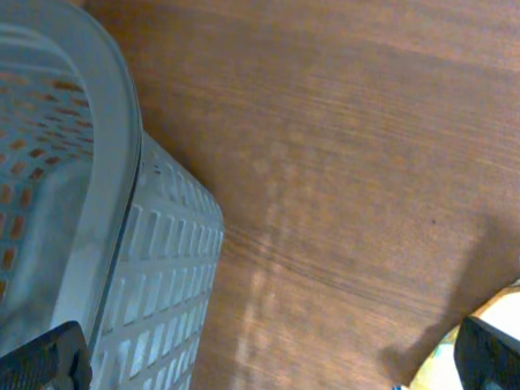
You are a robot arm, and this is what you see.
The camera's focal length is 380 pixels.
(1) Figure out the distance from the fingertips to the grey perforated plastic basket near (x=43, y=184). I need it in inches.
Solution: 17.5
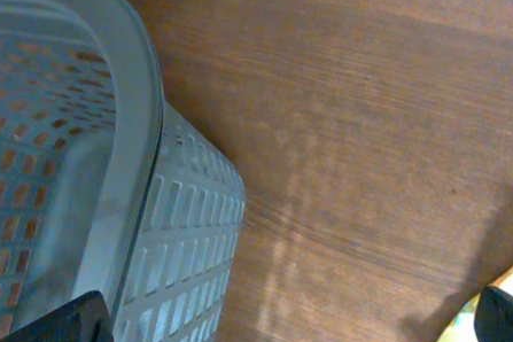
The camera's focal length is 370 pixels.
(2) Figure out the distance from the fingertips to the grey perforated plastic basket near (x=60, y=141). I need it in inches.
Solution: 17.1
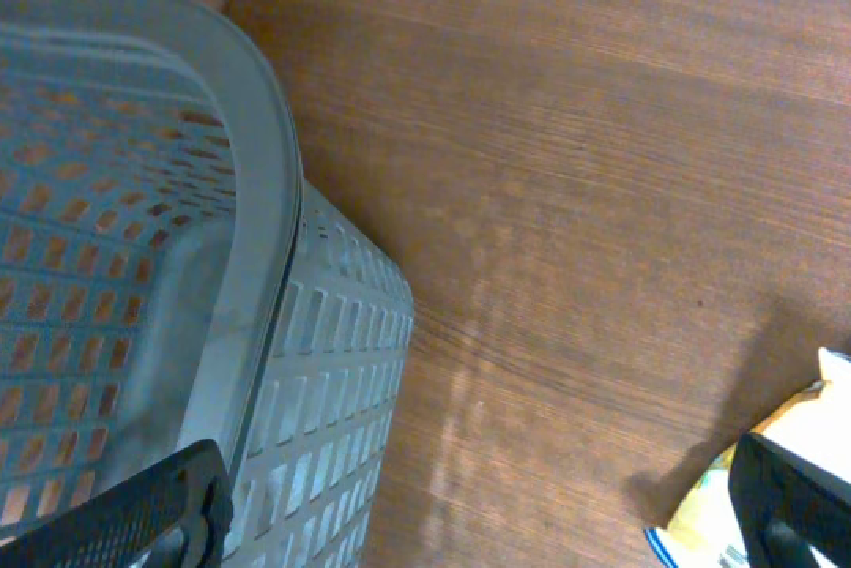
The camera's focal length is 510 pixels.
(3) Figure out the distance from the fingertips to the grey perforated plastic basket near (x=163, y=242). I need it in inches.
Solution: 17.3
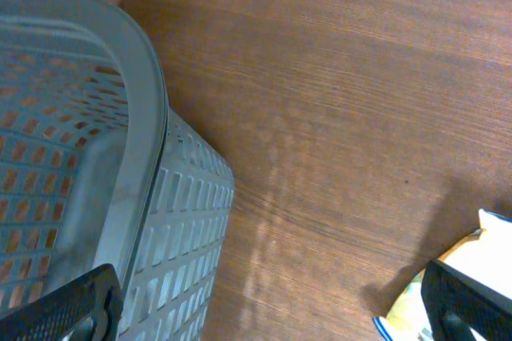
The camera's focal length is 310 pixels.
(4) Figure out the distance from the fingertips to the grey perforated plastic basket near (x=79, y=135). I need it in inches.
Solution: 16.8
